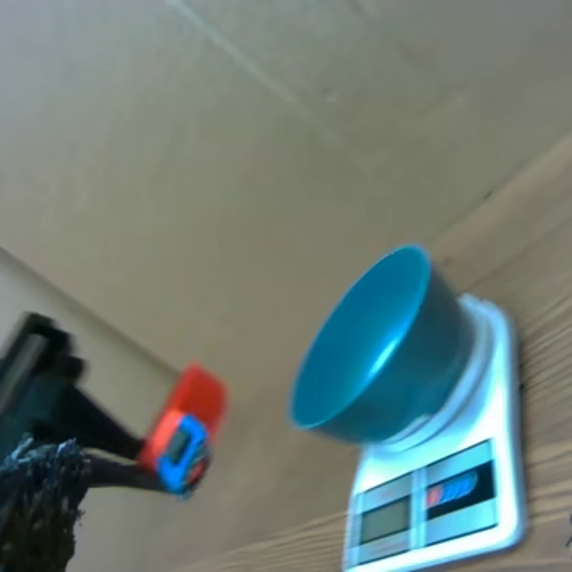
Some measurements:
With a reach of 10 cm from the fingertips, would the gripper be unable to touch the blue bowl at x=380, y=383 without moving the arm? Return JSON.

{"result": true}

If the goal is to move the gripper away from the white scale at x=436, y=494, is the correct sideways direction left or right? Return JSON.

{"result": "left"}

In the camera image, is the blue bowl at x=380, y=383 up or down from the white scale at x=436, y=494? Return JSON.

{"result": "up"}

